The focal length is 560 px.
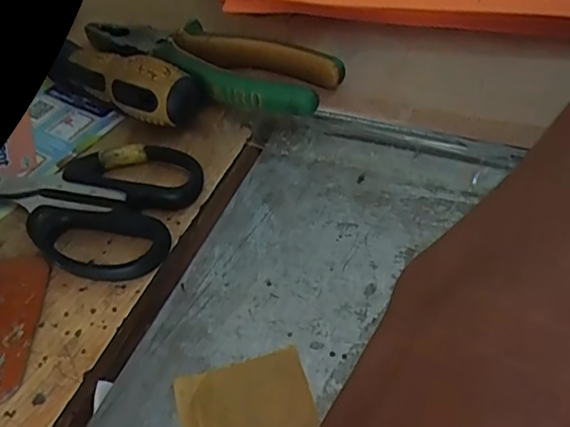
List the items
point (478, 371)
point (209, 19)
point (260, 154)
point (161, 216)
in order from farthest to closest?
point (209, 19)
point (260, 154)
point (161, 216)
point (478, 371)

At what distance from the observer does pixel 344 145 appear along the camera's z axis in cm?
28.2

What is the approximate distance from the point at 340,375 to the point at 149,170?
0.14 meters

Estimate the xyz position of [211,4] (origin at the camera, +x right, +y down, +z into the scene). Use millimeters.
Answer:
(-51, -144, 385)

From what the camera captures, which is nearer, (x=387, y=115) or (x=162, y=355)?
(x=162, y=355)

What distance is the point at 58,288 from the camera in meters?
0.24

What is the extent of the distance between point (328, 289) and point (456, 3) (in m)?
0.19

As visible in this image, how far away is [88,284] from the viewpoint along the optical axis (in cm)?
23.9

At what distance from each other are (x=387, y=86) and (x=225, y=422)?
19.0cm

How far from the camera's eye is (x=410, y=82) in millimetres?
294

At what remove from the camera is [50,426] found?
19.9 cm

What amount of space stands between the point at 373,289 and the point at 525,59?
17.7 centimetres

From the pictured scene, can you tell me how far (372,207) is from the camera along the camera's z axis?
256 mm

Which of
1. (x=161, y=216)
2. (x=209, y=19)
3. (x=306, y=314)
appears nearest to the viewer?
(x=306, y=314)

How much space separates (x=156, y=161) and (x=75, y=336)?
98 millimetres

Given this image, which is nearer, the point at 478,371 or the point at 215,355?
the point at 478,371

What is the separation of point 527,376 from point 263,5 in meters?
0.30

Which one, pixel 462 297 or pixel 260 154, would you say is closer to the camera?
pixel 462 297

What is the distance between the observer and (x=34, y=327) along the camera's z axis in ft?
0.74

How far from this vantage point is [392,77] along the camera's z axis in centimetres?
30.3

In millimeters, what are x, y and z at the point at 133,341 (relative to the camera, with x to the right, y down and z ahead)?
(-61, 52, 225)

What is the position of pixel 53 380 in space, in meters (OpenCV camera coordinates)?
(-0.087, 0.063, 0.210)

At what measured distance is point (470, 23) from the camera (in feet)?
1.07
